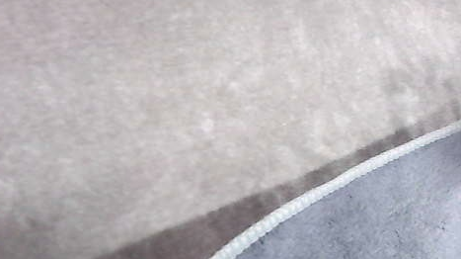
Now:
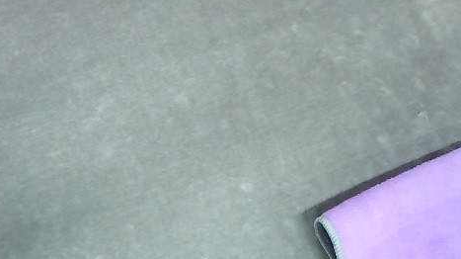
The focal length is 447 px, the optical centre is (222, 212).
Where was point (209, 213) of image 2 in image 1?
out of view
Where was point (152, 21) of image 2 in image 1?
out of view
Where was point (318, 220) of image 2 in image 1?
out of view
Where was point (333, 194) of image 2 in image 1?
out of view
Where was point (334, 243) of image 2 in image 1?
out of view
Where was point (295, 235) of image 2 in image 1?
out of view
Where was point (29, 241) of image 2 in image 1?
out of view
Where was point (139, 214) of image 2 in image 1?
out of view
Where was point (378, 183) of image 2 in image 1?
out of view
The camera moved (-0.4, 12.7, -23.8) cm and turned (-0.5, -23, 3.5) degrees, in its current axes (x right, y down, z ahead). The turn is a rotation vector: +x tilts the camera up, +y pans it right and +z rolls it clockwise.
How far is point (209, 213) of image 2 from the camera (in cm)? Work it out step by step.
In image 1: out of view, so can't triangulate
Estimated depth ≈ 34.9 cm
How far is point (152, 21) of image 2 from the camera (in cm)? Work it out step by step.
In image 1: out of view, so can't triangulate
Estimated depth ≈ 37.4 cm
